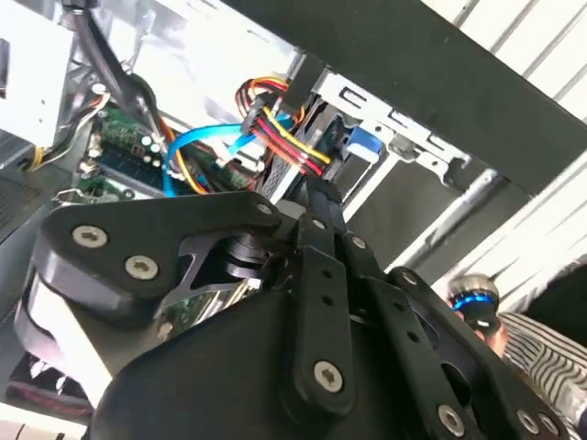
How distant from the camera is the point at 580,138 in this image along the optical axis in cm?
13.6

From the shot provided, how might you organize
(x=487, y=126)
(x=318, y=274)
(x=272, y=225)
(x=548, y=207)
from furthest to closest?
(x=548, y=207) > (x=487, y=126) > (x=272, y=225) > (x=318, y=274)

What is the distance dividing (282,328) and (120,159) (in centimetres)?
29.6

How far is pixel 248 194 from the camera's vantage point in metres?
0.11

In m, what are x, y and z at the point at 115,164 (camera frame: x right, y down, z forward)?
(-0.156, -0.047, 0.319)

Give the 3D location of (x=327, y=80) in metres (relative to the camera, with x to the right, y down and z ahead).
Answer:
(0.013, -0.049, 0.129)

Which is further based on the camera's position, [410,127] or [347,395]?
[410,127]

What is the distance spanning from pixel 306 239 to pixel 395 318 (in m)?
0.03

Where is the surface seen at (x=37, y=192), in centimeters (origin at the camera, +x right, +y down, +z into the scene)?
(-23.3, -2.4, 32.9)

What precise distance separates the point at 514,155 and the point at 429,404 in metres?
0.11

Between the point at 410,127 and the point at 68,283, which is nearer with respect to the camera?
the point at 68,283

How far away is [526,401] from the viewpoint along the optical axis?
0.08 m

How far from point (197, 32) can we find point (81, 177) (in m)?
0.17

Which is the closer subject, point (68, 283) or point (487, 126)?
point (68, 283)

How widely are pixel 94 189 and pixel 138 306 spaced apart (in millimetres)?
324

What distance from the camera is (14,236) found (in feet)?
0.99

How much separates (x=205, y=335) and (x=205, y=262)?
3.8cm

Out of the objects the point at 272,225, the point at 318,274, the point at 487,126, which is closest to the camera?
the point at 318,274

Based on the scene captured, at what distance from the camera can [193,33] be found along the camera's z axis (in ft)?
0.91

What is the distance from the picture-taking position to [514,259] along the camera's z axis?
1.306 ft

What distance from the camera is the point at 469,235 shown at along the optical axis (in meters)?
0.17

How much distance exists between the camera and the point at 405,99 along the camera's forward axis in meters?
0.13

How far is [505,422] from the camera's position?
0.253 ft
